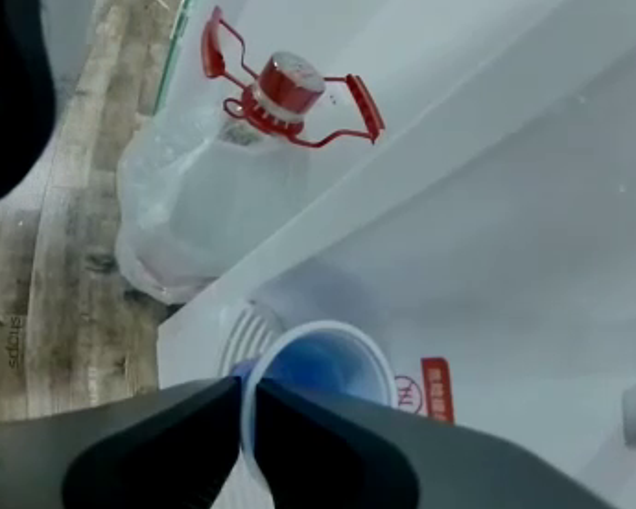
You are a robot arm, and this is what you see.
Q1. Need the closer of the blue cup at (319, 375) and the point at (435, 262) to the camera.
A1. The point at (435, 262).

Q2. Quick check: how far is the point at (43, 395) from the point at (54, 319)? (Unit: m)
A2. 0.156 m.

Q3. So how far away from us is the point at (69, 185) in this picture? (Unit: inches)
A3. 18.8 in.

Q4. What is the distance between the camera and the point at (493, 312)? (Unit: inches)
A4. 3.9 in.

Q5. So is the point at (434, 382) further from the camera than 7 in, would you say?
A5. No.

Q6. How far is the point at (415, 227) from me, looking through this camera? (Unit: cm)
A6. 10.8 cm.

